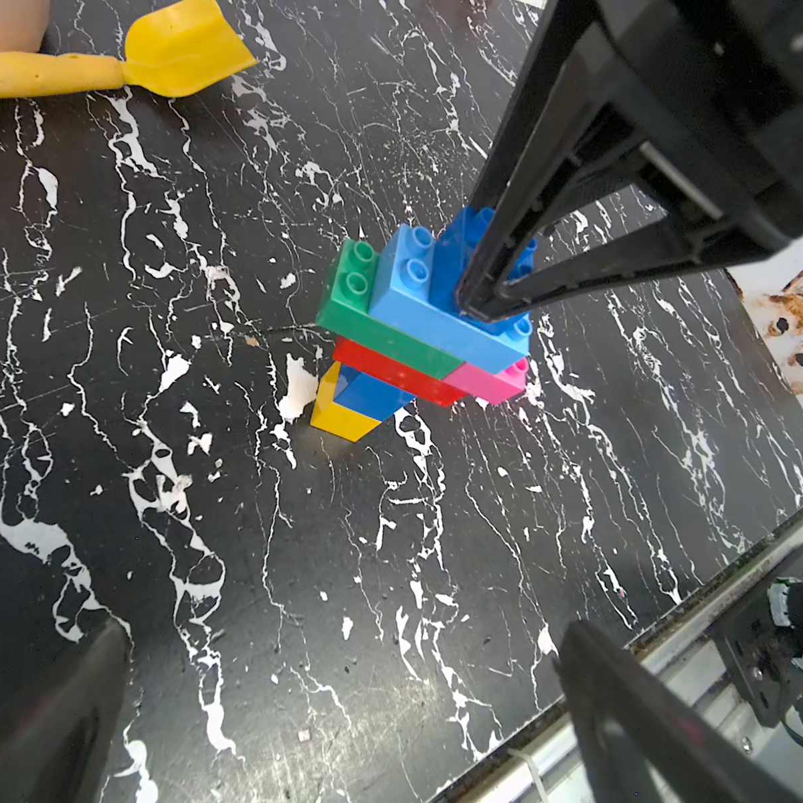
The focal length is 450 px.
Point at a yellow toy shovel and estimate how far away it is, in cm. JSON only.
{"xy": [185, 48], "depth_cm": 33.1}
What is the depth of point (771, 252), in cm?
10.4
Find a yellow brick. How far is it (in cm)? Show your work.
Position in the image: (336, 419)
Opposite edges: (319, 385), (357, 440)
Size in the image = sqrt((357 - 319)^2 + (440 - 385)^2) = 67 px
Real size ≈ 4.1 cm
Depth = focal length * real size / size in the image = 450 * 4.1 / 67 = 27.5 cm
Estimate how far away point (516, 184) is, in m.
0.113
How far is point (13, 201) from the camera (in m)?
0.251
